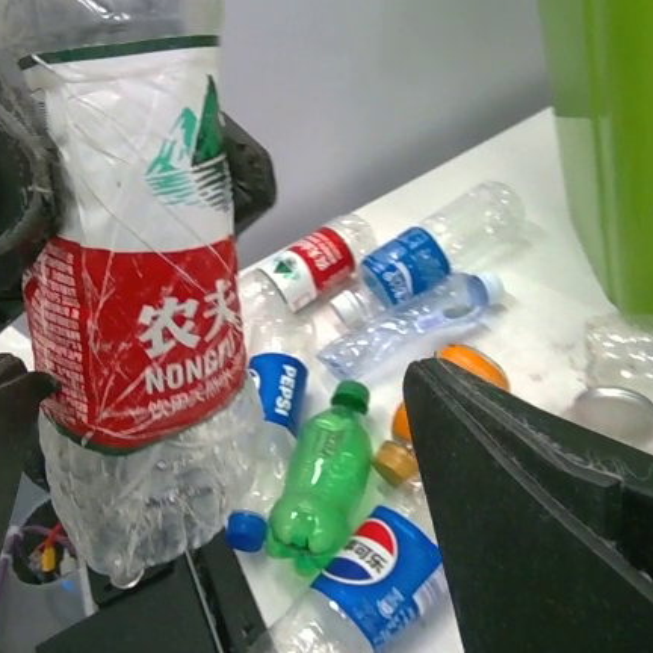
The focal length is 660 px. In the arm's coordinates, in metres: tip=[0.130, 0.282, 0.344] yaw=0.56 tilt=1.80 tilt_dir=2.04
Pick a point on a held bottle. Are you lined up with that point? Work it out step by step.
Held bottle: pixel (133, 336)
Where the gripper would land, going straight down: (219, 369)
Error right in the image ≈ -0.011 m
Error up in the image ≈ -0.008 m, after correcting for the viewing angle (in raw pixels, the point is above the landing spot)
Image right, in the arm's axes = (cos(yaw), sin(yaw)) = (cos(0.56), sin(0.56)) = (0.847, 0.531)
Image up, in the arm's axes = (-sin(yaw), cos(yaw)) = (-0.531, 0.847)
Move = error right * image right + error up * image up = -0.011 * (0.847, 0.531) + (-0.008) * (-0.531, 0.847) = (-0.005, -0.013) m
Goal = tip + move = (0.130, 0.282) + (-0.005, -0.013) = (0.125, 0.269) m
Length of the move = sqrt((-0.005)^2 + (-0.013)^2) = 0.014 m
Lined up (within 0.02 m)? 0.014 < 0.02, so yes
